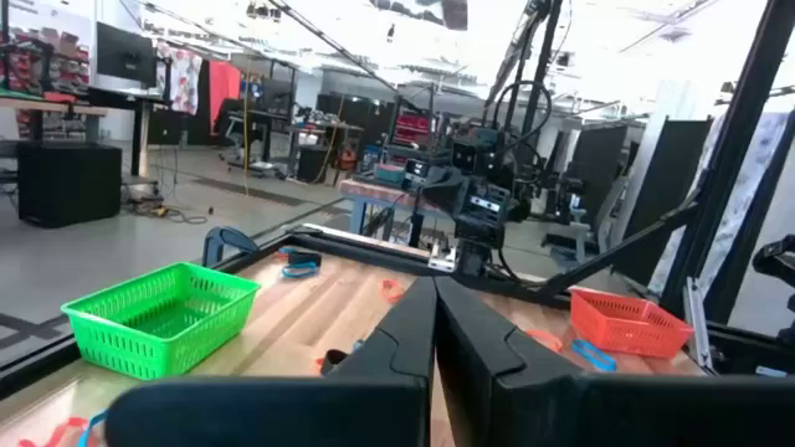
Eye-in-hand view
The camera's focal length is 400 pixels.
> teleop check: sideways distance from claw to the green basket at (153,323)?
That's 28.3 centimetres to the left.
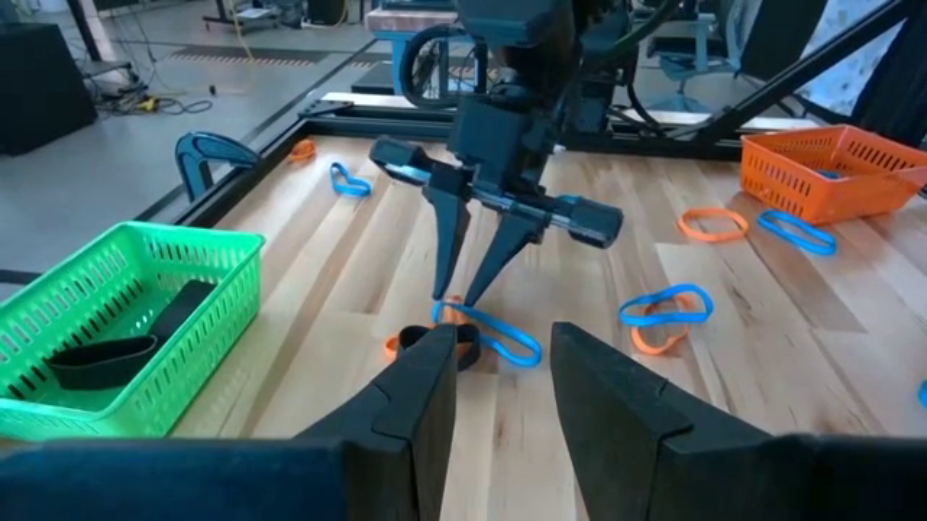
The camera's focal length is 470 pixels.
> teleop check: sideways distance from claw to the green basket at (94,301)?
That's 25.7 centimetres to the left.
